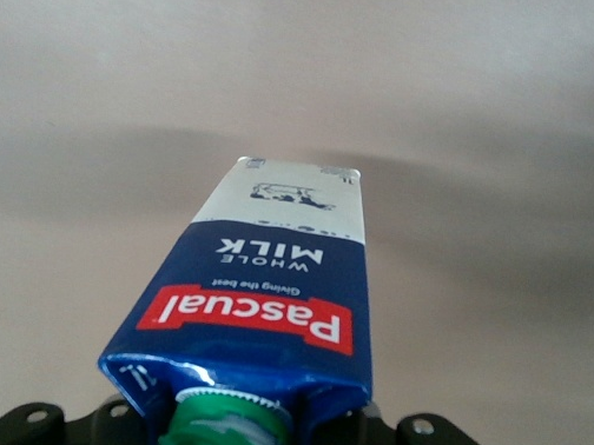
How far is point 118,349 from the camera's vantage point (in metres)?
0.103

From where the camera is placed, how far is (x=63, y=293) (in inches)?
19.36

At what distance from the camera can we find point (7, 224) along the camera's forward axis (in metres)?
0.463

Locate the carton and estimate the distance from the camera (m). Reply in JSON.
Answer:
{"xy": [261, 300], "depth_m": 0.121}

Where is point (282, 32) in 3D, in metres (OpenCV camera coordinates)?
(-0.013, -0.167, 0.398)

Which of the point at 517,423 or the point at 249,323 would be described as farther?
the point at 517,423

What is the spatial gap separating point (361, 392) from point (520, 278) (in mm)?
441

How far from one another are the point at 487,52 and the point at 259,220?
1.091 ft

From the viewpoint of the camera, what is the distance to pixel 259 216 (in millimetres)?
171

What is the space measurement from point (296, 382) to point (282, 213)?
0.276 ft

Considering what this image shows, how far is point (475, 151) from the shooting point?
0.435m

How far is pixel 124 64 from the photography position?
406mm

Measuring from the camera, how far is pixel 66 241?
47.0 centimetres

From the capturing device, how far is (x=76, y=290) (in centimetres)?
49.0

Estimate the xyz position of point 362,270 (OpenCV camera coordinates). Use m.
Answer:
(0.020, 0.015, 0.143)

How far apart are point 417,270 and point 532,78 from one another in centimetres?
20.9

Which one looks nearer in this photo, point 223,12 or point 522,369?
point 223,12
